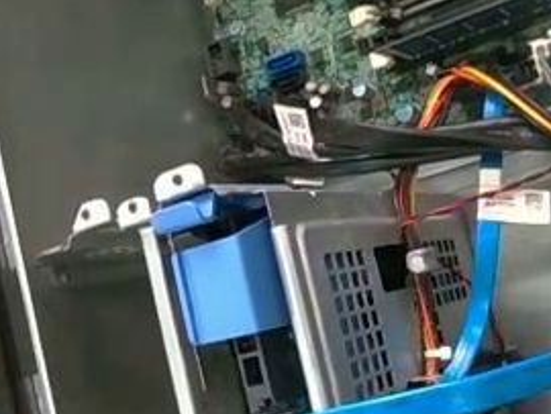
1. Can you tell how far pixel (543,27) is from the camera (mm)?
Estimated at 300 millimetres.
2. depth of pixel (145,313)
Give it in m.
I'd estimate 0.315 metres.
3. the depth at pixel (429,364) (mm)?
Close to 270 millimetres.
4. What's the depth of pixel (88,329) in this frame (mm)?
It's roughly 288 millimetres from the lens.
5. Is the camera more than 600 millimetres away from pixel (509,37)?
No.
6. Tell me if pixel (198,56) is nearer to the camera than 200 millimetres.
No.
